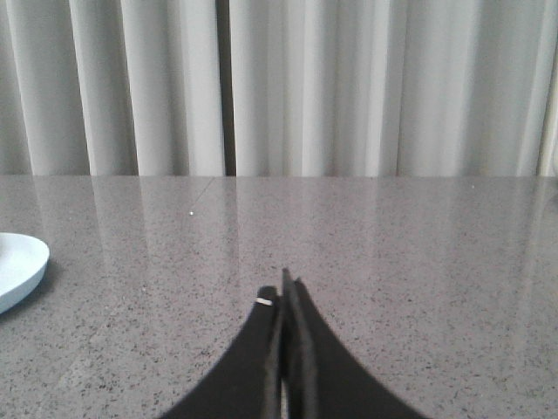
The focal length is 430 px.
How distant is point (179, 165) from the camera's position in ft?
2.63

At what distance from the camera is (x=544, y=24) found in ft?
2.18

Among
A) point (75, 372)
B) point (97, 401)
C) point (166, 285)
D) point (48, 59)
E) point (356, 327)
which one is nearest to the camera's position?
point (97, 401)

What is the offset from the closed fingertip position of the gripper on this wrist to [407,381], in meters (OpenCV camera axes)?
(0.076, 0.078, 0.145)

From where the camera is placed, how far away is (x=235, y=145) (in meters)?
0.76

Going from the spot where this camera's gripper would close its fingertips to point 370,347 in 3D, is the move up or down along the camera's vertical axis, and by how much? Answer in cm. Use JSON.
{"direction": "down", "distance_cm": 6.9}

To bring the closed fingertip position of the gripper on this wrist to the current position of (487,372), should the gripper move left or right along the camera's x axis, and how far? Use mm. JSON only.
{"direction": "right", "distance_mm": 128}

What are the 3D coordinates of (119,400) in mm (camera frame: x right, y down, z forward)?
(-91, 116, 250)

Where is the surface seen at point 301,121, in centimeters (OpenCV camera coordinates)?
(4.3, -13.3, 73.5)

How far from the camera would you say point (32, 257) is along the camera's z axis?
0.41 metres

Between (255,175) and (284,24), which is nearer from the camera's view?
(284,24)

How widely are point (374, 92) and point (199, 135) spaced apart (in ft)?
1.01

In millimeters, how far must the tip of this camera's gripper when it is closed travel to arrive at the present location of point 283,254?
324

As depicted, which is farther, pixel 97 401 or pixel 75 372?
pixel 75 372

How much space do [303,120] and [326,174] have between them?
104 mm

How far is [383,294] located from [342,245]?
106mm

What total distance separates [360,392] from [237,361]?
0.02m

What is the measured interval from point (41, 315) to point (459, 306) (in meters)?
0.33

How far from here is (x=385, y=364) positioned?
0.908 feet

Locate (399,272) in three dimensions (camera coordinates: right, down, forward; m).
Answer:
(0.114, 0.068, 0.399)

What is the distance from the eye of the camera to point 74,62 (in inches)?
29.37

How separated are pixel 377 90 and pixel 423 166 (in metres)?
0.16

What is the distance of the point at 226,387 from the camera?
0.228ft

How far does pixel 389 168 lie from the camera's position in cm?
74.9

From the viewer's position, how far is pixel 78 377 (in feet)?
0.88

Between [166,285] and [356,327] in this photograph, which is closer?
[356,327]

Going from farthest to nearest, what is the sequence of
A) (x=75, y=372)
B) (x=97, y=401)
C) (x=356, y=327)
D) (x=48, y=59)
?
(x=48, y=59)
(x=356, y=327)
(x=75, y=372)
(x=97, y=401)
